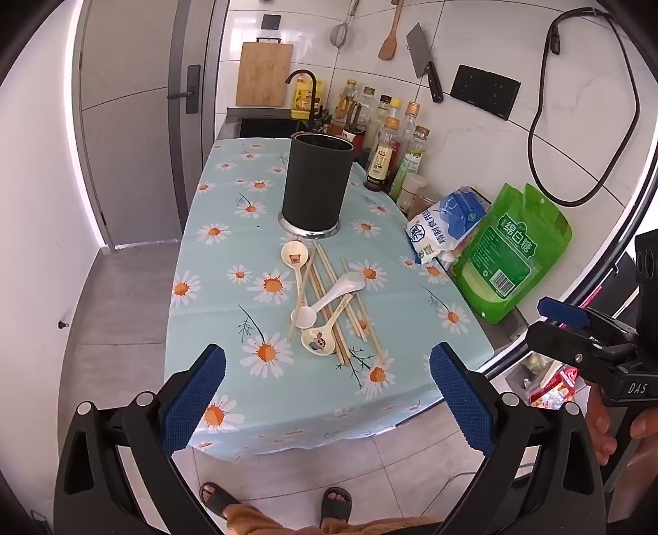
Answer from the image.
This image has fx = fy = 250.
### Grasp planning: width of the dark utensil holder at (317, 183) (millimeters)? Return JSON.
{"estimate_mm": 102}

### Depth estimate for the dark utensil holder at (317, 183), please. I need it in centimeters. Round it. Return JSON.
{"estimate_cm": 38}

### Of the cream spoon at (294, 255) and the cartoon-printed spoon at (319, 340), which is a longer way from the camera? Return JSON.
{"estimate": "cream spoon"}

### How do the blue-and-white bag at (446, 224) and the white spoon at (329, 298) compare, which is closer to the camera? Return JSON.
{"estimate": "white spoon"}

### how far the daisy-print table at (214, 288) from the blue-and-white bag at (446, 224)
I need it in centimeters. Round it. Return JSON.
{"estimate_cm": 42}

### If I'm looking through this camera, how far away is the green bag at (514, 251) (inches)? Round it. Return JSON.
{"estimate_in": 13}

